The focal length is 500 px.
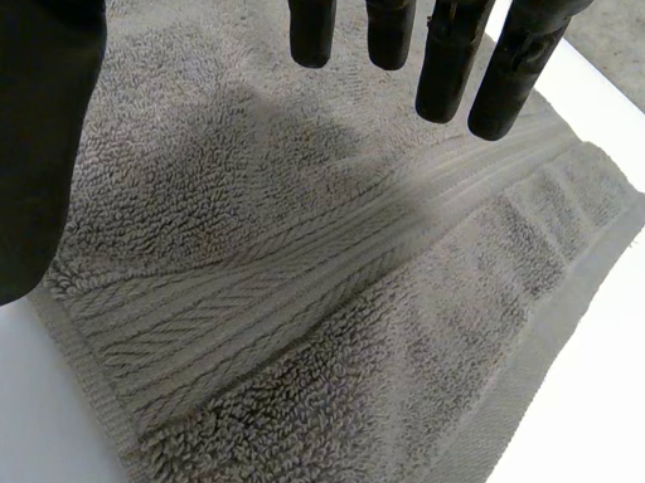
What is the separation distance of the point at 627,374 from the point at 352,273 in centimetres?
15.7

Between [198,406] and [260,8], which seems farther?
[260,8]

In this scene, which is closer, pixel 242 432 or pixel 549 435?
pixel 242 432

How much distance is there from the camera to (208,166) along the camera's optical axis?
6.36 inches

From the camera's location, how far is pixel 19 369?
10.1cm

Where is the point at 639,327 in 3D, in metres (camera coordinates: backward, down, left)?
(-0.267, 0.045, -0.165)

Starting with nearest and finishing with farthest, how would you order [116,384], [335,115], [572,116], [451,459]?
[116,384]
[451,459]
[335,115]
[572,116]

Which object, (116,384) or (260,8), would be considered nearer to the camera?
(116,384)

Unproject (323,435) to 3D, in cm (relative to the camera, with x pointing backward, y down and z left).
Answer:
(-12.4, 4.9, 0.0)

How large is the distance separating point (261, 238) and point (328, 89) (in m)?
0.104

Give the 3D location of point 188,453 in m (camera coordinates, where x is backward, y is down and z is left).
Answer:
(-0.105, 0.046, 0.029)

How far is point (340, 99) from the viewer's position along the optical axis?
23.2 centimetres

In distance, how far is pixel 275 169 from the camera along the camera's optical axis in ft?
0.586

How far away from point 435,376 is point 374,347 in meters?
0.027

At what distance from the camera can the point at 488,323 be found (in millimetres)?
194

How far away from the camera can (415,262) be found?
0.189m

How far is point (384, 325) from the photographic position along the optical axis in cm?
15.8

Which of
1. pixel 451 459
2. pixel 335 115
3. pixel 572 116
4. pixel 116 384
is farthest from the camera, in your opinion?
pixel 572 116

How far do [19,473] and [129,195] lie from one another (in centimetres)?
7.5

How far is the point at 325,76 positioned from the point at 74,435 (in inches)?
7.45

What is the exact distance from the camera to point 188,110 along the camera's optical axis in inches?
6.77

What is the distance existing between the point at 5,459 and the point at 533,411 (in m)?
0.169

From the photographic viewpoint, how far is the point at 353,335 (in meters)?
0.147
